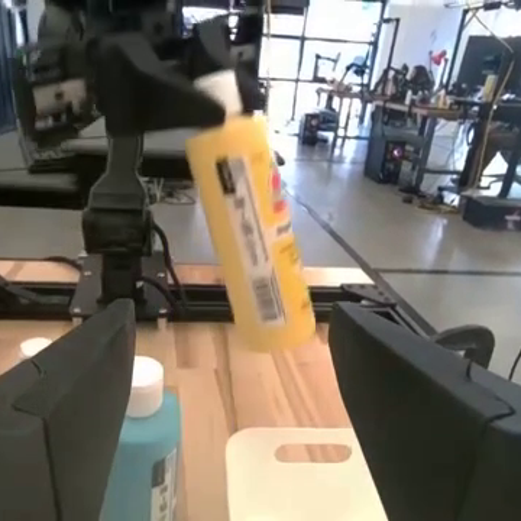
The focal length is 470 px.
Compared with the yellow bottle at (236,175), does the white cap at (146,395) need the focus ring turned more toward minimum focus?
(A) yes
(B) no

B

Which side of the yellow bottle at (236,175), left or right in the camera view, faces away from the white cap at (146,395)?
(A) right
(B) left

A

Taking horizontal pixel position as a number rising toward the right, does the yellow bottle at (236,175) score higher than the white cap at (146,395)?
(A) no
(B) yes

B

Starting a slow upward pan at the bottom of the picture, which would a viewer see before the other: the white cap at (146,395) or the yellow bottle at (236,175)?
(A) the yellow bottle
(B) the white cap

B

